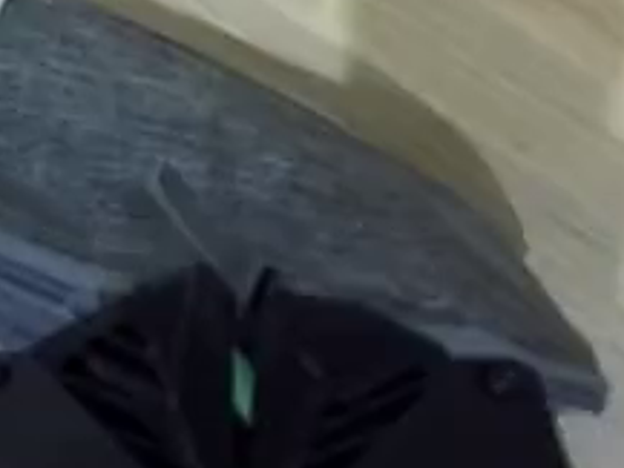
Operator: Measure how far the bag @ <110, 153> and the point at <24, 279> are from each other.
Robot: It's about 1.3 in.
Operator: depth from camera for the bag @ <110, 153>
Robot: It's 9.0 in away.
Operator: Can you tell how far the point at <585, 440> is from the camera?
Robot: It's roughly 12.2 in from the lens.
Operator: Which lies at a shorter distance from the camera: the point at <168, 7> or the point at <536, 314>?
Robot: The nearer one is the point at <536, 314>.
Operator: From the camera's point of view, is the point at <240, 67> more than 20 in away?
Robot: No
Operator: What's the spatial distance between the point at <585, 440> and the point at <565, 4>?
Robot: Around 4.9 in.
Operator: For this image, determine the depth of the point at <565, 4>.
Robot: 10.7 in or so.
